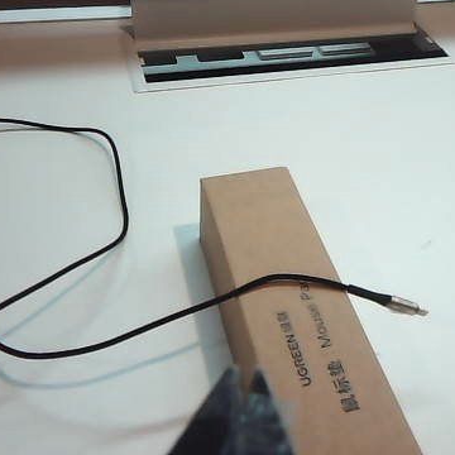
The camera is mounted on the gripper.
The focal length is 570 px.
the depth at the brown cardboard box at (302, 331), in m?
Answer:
0.325
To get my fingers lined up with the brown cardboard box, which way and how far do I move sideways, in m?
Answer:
right: 0.009
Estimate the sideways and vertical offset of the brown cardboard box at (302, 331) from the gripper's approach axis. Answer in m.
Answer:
right: 0.009 / down: 0.167
